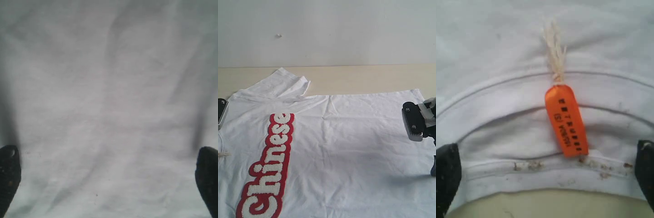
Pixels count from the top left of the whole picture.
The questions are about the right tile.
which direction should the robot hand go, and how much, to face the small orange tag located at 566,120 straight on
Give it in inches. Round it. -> right: 0 inches, then up: 1 inch
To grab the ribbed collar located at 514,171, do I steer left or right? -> left
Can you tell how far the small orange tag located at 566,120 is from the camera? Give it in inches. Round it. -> 4 inches
